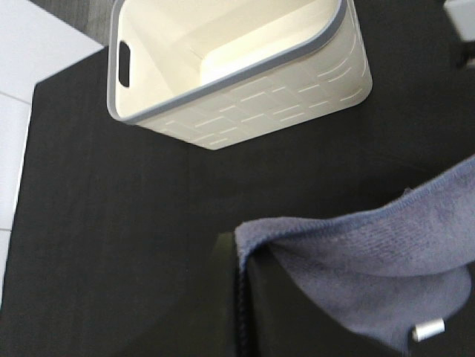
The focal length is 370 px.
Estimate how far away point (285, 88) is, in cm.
47.2
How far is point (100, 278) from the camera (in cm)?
75.0
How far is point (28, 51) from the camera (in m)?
1.20
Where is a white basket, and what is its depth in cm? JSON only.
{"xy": [297, 104], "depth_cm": 51.9}
